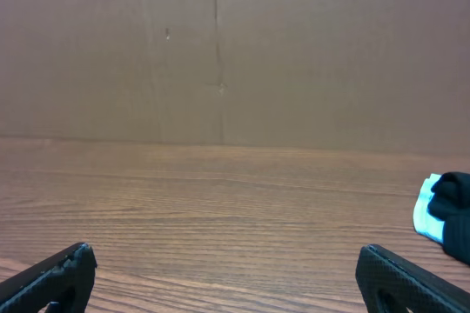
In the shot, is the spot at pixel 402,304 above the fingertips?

No.

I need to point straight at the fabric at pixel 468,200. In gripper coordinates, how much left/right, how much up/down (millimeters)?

Move the gripper 331 mm right and 144 mm down.

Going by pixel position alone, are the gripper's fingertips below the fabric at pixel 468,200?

Yes.

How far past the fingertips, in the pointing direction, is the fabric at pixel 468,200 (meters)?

Around 0.254 m forward.

